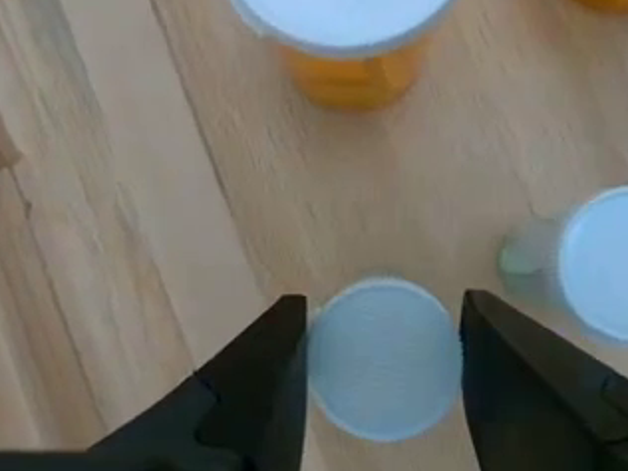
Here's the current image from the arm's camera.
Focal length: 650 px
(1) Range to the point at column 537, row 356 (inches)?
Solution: ~3.1 inches
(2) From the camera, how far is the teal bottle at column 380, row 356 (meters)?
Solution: ~0.107 meters
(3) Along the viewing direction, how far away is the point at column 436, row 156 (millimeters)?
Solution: ~168 millimeters
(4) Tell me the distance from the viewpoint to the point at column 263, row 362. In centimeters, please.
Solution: ~7.8 centimeters
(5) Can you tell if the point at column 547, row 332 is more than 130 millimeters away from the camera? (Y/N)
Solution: N
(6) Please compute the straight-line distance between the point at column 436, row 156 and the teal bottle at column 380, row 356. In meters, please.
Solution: ~0.076 meters
